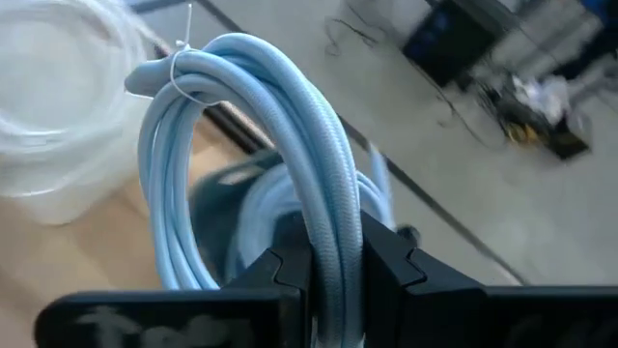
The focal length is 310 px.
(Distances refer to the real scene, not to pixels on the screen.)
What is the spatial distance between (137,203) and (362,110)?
169.8 centimetres

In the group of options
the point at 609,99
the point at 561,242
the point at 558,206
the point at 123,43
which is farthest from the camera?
the point at 609,99

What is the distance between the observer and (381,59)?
2233 mm

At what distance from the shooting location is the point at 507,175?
2175mm

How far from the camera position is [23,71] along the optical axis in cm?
26.0

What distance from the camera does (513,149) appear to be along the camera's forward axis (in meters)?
2.367

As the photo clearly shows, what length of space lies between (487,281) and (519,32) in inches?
91.67

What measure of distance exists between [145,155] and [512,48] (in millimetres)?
3450

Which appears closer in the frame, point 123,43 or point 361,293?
point 361,293

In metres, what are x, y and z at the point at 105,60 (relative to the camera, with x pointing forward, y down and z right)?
(0.268, -0.096, -0.174)

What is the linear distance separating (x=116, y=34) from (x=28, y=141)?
0.106 m

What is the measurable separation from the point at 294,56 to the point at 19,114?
68.59 inches

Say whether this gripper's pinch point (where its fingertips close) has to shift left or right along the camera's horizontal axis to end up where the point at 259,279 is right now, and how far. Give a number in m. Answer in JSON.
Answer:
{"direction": "left", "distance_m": 0.020}

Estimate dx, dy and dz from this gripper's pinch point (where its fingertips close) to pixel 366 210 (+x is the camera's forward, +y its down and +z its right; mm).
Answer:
(163, 14, 40)

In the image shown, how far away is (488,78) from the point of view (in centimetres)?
263.7

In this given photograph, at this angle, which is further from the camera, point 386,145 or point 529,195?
point 529,195

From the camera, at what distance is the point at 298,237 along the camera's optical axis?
8.4 centimetres

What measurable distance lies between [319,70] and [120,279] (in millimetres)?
1792

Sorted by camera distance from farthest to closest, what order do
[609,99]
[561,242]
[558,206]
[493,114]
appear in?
[609,99], [493,114], [558,206], [561,242]

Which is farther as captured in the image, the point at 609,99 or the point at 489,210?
the point at 609,99

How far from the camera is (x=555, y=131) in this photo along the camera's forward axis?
2476 mm

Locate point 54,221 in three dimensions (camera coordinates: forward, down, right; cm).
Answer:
(25.5, 4.1, -20.8)

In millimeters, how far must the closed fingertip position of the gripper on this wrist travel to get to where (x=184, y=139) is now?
80

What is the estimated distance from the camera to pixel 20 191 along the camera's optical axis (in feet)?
0.651

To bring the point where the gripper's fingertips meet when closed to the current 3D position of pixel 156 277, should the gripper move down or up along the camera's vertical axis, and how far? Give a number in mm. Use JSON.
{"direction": "down", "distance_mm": 75}

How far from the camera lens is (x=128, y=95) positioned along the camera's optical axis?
249 millimetres

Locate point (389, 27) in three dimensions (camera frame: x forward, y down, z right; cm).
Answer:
(251.4, -116.3, 66.0)
